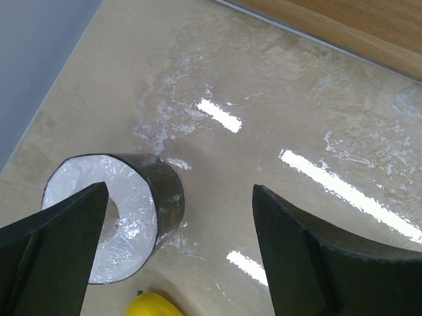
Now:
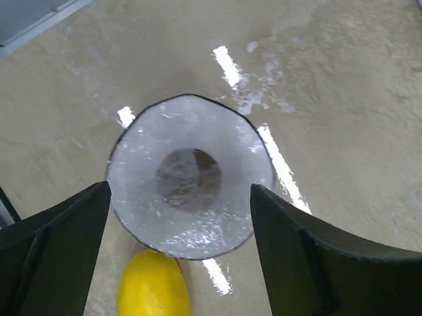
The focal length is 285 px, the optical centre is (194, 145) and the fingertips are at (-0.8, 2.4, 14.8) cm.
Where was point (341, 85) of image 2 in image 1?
[218, 91]
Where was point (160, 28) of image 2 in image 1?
[75, 124]
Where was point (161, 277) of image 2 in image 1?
[150, 315]
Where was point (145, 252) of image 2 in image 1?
[135, 300]
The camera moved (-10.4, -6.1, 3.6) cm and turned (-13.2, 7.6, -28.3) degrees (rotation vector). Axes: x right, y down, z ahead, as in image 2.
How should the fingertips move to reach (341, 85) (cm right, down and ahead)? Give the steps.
In image 1: (218, 91)
Lens distortion: small
Corrected for the turn = (218, 91) rotated by (13.2, -7.6, 28.3) degrees = (223, 32)
Disparity in x = 223 − 341 = -118 px
Pixels from centre = 223 − 194 = 29 px
Depth = (focal length × move right − pixels from centre × move ahead) ÷ disparity = (285 × (-10.4) − 29 × 3.6) ÷ (-118) = (-2964 − 104.4) ÷ (-118) = -3068.4 ÷ (-118) = 26.0 cm
Right of the camera = (x − centre x) × depth ÷ focal length = (341 − 194) × 26.0 ÷ 285 = 13.4 cm
Down from the camera = (y − centre y) × depth ÷ focal length = (85 − 145) × 26.0 ÷ 285 = -5.5 cm
From the fingertips = (right, down, depth) − fingertips = (13.4, -5.5, 26.0) − (-0.8, 2.4, 14.8) = (14.2, -7.9, 11.2) cm
If I closed now, would that point be between the fingertips? no
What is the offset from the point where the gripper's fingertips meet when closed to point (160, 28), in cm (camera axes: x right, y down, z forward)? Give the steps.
In image 1: (75, 124)
Lens distortion: small
Corrected for the turn = (75, 124) rotated by (13.2, -7.6, 28.3) degrees = (64, -19)
Disparity in x = 64 − 160 = -96 px
Pixels from centre = 64 − 194 = -130 px
Depth = (focal length × move right − pixels from centre × move ahead) ÷ disparity = (285 × (-10.4) − (-130) × 3.6) ÷ (-96) = (-2964 − (-468)) ÷ (-96) = -2496 ÷ (-96) = 26.0 cm
Right of the camera ≈ -3.1 cm
Down from the camera ≈ -10.8 cm
From the fingertips = (right, down, depth) − fingertips = (-3.1, -10.8, 26.0) − (-0.8, 2.4, 14.8) = (-2.3, -13.2, 11.2) cm
If I closed now, would that point be between the fingertips? no
